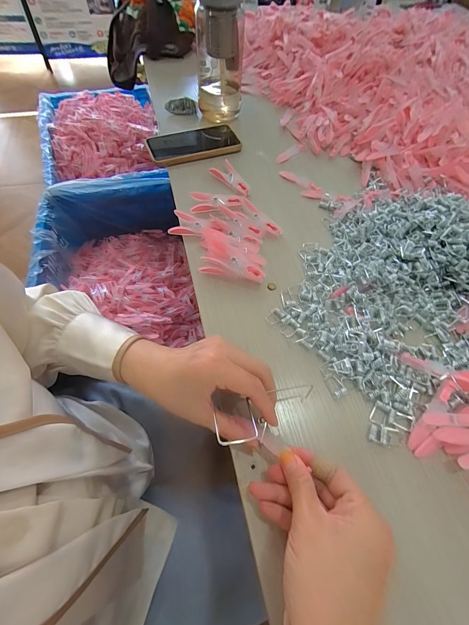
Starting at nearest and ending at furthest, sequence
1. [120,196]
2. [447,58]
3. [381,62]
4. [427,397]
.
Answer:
[427,397]
[381,62]
[447,58]
[120,196]

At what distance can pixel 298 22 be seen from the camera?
2.055 feet

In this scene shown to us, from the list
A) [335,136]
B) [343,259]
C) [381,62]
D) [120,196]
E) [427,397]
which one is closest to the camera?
[427,397]

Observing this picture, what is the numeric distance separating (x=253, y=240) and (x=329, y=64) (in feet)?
1.560

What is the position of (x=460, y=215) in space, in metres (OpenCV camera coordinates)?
(0.291, -0.126, 0.358)

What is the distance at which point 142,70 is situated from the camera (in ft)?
4.854

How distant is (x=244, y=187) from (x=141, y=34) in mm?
509

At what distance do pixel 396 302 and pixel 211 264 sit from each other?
0.230 metres

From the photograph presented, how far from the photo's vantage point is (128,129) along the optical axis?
1044mm

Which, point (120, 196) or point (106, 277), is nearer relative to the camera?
point (106, 277)

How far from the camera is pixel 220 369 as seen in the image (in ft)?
0.767

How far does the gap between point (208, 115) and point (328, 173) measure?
263 millimetres

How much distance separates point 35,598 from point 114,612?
0.707 ft

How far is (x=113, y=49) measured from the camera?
667 mm

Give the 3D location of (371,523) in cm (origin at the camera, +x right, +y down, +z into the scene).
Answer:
(9.0, 13.8, 19.0)

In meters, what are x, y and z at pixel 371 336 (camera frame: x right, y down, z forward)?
(0.150, 0.026, 0.311)

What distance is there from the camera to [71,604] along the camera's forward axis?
20.5cm

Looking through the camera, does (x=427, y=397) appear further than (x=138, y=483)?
No

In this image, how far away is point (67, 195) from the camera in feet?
2.938

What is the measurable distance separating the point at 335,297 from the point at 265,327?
0.310ft

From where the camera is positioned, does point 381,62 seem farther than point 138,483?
Yes

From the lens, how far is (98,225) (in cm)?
100.2

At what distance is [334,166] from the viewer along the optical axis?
0.480m
